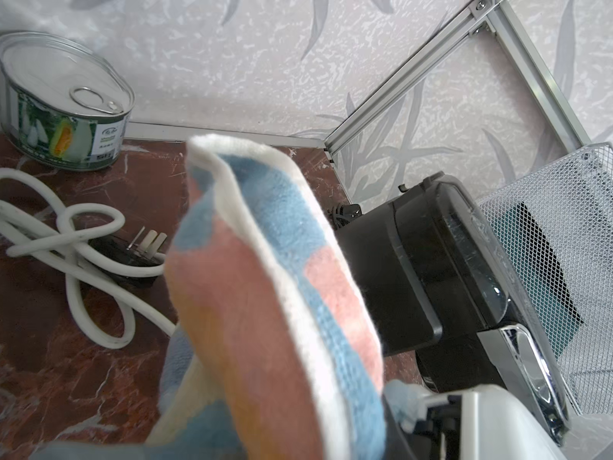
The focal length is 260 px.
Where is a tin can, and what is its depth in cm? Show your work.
Location: (62, 104)
Opposite edges: (37, 161), (74, 42)
Apparent span = sqrt((74 - 37)**2 + (161 - 42)**2) = 125 px
Physical span ~ 9.5 cm
Distance = focal length * physical span / apparent span = 260 * 9.5 / 125 = 19.8 cm
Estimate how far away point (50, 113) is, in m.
0.18
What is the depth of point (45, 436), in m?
0.16
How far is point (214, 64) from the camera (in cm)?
30.0
